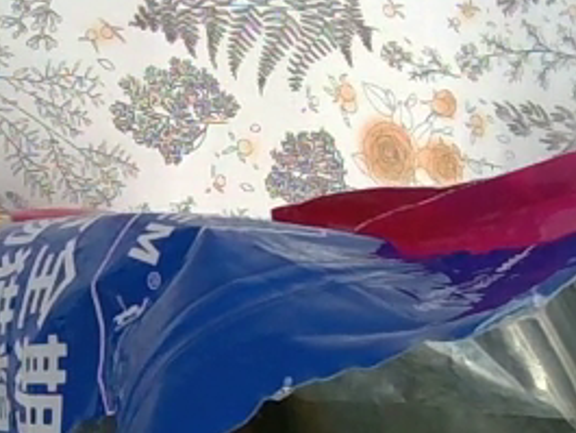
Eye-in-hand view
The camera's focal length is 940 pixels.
### Please report the distance between the lens and the spot at pixel (501, 105). Use centimetres. A rough figure will do.
64 centimeters

### Determine whether the spot at pixel (383, 16) or the spot at pixel (366, 316) is closer to the camera.
The spot at pixel (366, 316)

### What's the range from the camera to the bag at (246, 303), in centimetres? A rough figure will do.
14 centimeters

### Roughly how far is the spot at pixel (383, 16) from the spot at pixel (366, 316) in the actual scene, in centimetres? A rough figure will do.
48 centimeters

